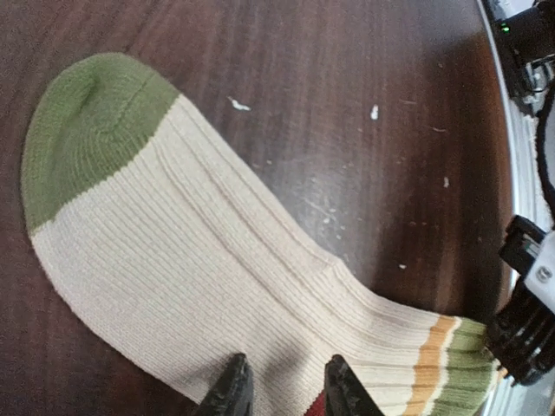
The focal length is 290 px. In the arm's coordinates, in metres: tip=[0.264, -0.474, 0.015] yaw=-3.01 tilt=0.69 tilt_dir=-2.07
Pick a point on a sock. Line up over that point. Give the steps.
Sock: at (165, 243)
Where the gripper would land: (282, 363)
Offset right in the image ≈ -0.041 m
Offset up in the image ≈ 0.044 m
Image right, in the arm's axes = (cos(yaw), sin(yaw)) = (cos(-3.01), sin(-3.01)) = (-0.991, -0.131)
Image up, in the arm's axes = (-sin(yaw), cos(yaw)) = (0.131, -0.991)
Move = offset right * image right + offset up * image up = -0.041 * (-0.991, -0.131) + 0.044 * (0.131, -0.991) = (0.046, -0.038) m
New position = tip + move = (0.264, -0.474) + (0.046, -0.038) = (0.310, -0.512) m
Length of the move = sqrt(0.046^2 + (-0.038)^2) = 0.060 m
Lined up before moving (within 0.02 m)? 0.060 >= 0.02, so no
